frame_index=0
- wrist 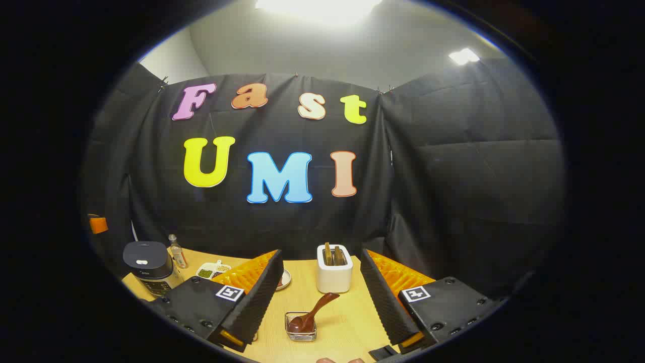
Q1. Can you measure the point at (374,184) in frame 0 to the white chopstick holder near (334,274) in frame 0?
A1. 74.5 centimetres

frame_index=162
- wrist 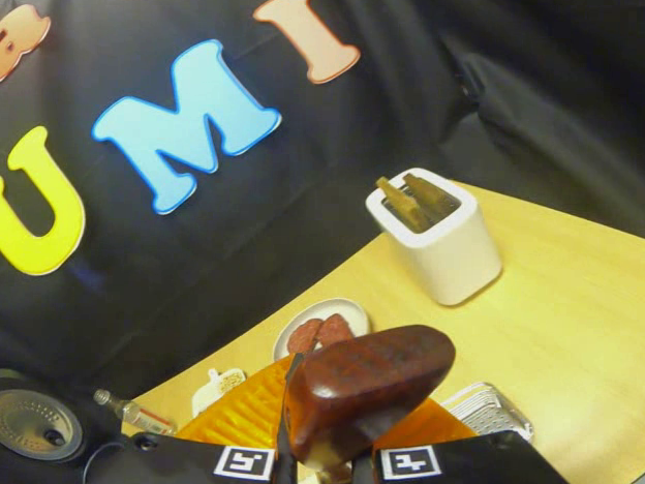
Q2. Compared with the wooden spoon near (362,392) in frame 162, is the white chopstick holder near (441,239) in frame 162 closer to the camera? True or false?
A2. false

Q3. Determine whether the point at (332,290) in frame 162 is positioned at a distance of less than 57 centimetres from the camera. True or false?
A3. false

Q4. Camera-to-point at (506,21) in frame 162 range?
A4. 55.1 centimetres

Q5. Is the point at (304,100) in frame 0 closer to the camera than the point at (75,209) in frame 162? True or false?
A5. false

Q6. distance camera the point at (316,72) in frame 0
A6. 105.6 centimetres

